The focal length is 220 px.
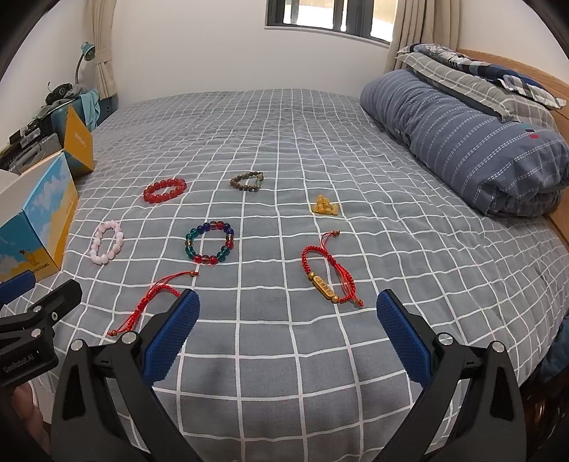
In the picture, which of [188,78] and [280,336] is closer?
[280,336]

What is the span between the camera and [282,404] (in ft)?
0.42

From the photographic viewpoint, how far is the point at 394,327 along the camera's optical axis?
0.09 metres

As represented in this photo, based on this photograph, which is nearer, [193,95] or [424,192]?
[424,192]

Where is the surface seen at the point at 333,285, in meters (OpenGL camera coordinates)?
(0.046, -0.056, -0.222)

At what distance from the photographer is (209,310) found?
0.19 metres

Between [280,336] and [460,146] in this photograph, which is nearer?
[280,336]

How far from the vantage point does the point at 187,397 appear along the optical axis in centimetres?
12.0

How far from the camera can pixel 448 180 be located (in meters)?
0.40

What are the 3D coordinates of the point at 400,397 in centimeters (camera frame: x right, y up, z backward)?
(9.3, -13.9, -12.6)

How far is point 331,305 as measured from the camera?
0.20 m

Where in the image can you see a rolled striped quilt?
(469,142)

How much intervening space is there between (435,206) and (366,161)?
8.23 inches

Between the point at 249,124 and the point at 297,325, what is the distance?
668mm

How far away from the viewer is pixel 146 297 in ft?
0.59

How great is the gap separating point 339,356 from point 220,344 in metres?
0.10

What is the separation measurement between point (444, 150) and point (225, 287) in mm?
524

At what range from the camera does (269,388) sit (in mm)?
137

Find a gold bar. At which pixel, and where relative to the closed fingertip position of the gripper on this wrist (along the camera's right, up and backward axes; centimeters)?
[323,286], offset (3.3, -2.0, -8.6)
